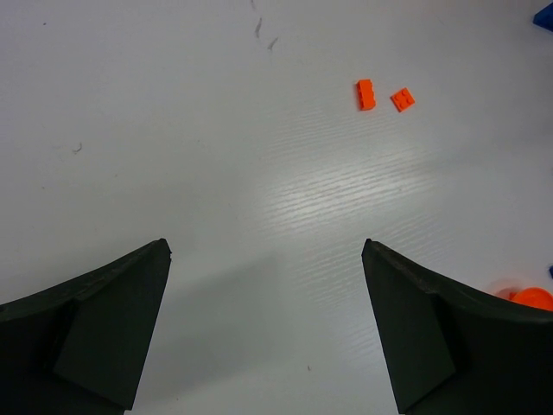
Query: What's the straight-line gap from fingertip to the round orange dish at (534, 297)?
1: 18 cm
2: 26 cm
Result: 2: 26 cm
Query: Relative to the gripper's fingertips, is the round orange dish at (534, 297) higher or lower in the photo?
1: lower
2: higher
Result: 1: lower
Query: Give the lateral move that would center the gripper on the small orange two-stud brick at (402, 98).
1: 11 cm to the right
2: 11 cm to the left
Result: 1: 11 cm to the right
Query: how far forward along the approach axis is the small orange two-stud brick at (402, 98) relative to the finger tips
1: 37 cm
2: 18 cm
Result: 2: 18 cm
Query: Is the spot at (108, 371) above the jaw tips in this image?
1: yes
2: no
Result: 2: no
